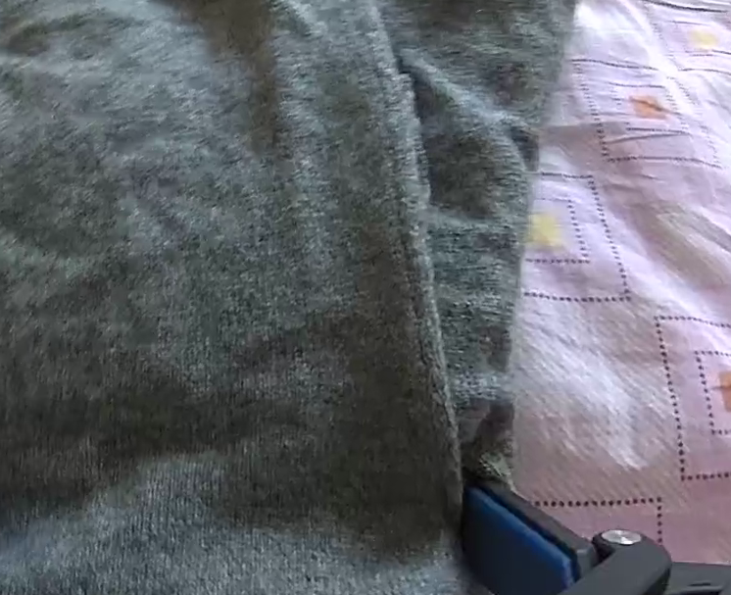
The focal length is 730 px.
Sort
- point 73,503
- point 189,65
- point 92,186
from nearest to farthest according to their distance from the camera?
point 73,503
point 92,186
point 189,65

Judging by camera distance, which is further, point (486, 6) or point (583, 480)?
point (486, 6)

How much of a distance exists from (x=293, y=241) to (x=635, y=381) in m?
0.082

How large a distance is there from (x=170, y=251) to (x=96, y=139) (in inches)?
1.47

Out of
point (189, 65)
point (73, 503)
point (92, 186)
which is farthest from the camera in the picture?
point (189, 65)

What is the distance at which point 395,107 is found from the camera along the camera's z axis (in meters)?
0.162

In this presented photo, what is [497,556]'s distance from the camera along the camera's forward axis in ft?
0.366

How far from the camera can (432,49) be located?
188 millimetres

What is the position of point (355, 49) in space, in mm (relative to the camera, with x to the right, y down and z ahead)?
(-1, -60, 171)

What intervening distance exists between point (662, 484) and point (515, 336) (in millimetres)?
47

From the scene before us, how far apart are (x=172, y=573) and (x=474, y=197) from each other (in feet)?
0.338

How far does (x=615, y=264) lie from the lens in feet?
0.564

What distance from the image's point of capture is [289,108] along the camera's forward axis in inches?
6.43

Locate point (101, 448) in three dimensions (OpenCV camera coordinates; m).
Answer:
(-0.051, 0.029, 0.133)

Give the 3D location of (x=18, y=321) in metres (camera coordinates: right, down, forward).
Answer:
(-0.071, 0.005, 0.139)

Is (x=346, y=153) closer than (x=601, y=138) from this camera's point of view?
Yes

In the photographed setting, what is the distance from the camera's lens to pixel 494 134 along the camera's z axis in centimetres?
17.1

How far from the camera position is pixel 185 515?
0.427 ft

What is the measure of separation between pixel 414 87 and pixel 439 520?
0.106 metres

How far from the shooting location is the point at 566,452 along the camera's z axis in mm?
149

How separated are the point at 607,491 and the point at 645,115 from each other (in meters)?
0.109

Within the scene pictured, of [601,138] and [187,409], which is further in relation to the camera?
[601,138]

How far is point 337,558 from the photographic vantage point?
129 millimetres
